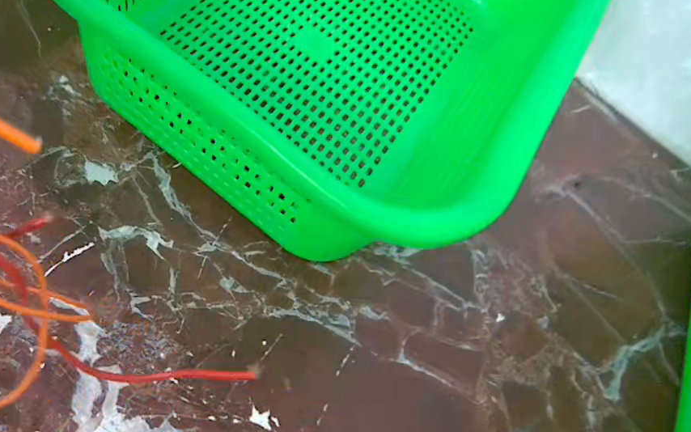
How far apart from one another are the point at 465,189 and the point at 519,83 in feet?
0.326

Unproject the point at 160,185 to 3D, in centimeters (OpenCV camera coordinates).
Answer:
(-10.8, -1.7, 31.0)

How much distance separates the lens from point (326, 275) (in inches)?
13.05

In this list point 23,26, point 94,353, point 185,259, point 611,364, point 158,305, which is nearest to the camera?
point 94,353

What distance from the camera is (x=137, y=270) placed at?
277mm

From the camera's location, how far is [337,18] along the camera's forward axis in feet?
1.455

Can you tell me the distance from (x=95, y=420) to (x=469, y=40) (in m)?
0.399

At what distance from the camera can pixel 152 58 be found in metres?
0.228

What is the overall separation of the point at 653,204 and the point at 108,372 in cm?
40.8

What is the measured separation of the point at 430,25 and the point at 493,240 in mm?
179

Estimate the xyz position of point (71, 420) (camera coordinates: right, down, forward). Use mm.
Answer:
(-124, 90, 226)

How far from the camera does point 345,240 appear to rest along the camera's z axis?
294mm

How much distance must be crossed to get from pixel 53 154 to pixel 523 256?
30.2 centimetres

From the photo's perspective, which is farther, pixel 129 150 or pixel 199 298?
pixel 129 150

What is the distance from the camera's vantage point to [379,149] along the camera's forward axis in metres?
0.395

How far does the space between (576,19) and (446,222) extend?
0.182 metres

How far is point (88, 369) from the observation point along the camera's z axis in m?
0.239

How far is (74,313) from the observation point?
0.250m

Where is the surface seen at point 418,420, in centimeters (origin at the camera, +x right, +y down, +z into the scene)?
(3.5, 10.1, 31.3)

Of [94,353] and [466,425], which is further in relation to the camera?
[466,425]

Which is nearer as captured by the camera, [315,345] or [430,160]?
[315,345]

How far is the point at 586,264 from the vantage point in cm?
42.8

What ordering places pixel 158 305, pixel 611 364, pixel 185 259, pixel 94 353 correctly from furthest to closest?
pixel 611 364 > pixel 185 259 > pixel 158 305 > pixel 94 353
